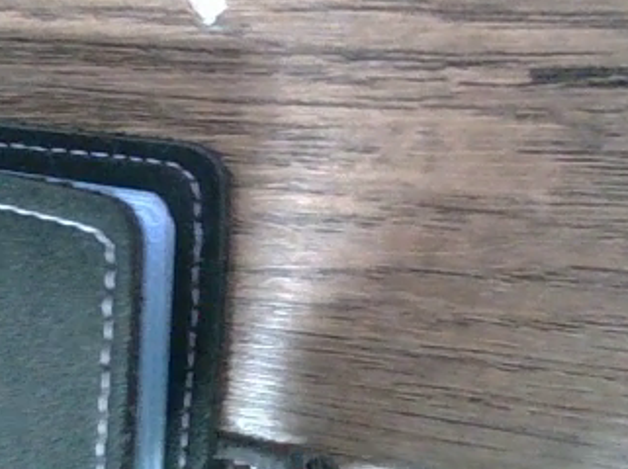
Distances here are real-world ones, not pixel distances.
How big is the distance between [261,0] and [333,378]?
4.9 cm

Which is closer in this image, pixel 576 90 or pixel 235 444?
pixel 576 90

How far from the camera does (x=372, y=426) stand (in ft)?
0.337

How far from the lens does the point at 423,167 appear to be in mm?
92

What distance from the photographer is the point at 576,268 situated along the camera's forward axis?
0.091 m

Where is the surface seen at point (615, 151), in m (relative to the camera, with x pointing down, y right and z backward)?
(-0.009, 0.033, -0.086)

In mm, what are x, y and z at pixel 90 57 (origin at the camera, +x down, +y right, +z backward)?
(-23, -29, -97)

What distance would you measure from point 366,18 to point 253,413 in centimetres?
5.5

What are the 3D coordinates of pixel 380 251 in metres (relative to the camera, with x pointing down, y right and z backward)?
(0.002, 0.008, -0.096)

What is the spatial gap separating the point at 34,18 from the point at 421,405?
0.236 feet

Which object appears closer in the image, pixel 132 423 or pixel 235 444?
pixel 132 423

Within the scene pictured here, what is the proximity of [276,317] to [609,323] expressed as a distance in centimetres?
4.1

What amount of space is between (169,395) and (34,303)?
0.021m

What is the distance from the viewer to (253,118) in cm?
9.5

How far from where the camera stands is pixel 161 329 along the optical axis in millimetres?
92

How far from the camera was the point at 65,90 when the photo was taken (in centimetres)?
10.0

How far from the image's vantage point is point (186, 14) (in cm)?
9.3

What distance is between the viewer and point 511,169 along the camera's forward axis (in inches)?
3.52

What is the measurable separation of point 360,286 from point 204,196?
23 mm

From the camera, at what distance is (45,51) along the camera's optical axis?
99mm

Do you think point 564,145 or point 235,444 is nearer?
point 564,145
